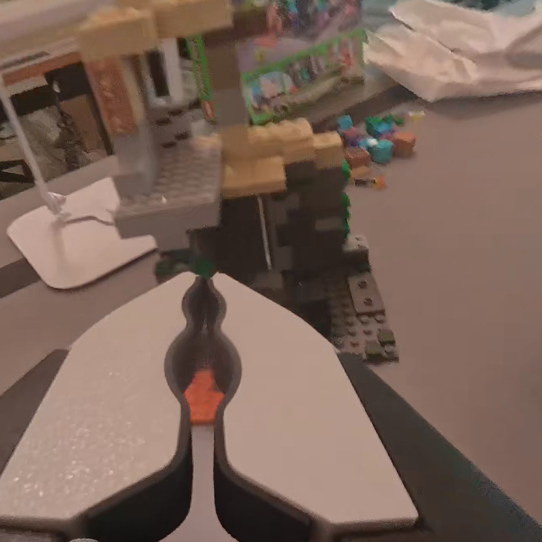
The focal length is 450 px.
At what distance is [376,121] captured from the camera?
474 millimetres

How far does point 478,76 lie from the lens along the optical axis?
19.81 inches

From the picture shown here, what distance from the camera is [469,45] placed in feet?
1.682

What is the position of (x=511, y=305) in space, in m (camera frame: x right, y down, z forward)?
(0.127, 0.022, 0.269)

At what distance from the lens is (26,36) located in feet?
0.971

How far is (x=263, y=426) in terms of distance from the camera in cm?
7.6

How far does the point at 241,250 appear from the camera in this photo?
297 millimetres

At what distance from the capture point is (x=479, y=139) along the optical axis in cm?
44.3

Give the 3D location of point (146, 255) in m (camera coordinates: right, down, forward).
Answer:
(-0.103, -0.010, 0.354)

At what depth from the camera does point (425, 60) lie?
566 millimetres

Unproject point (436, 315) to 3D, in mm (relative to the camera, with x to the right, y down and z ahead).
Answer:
(89, 27, 268)

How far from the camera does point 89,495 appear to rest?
0.060 meters
